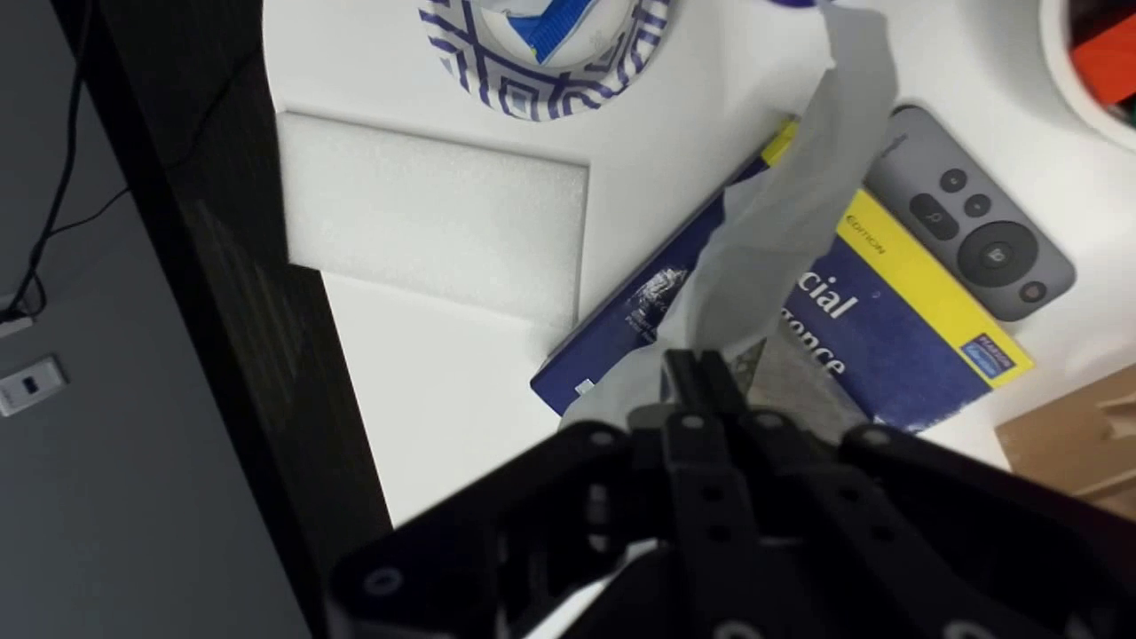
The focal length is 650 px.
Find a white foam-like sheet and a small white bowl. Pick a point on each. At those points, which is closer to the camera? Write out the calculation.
White foam-like sheet: pixel (439, 218), depth ~ 46.2 cm
Small white bowl: pixel (1086, 107), depth ~ 28.4 cm
Comparison: 28.4 < 46.2
Closer: small white bowl
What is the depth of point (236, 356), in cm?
176.3
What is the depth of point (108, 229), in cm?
147.7
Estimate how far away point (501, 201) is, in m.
0.443
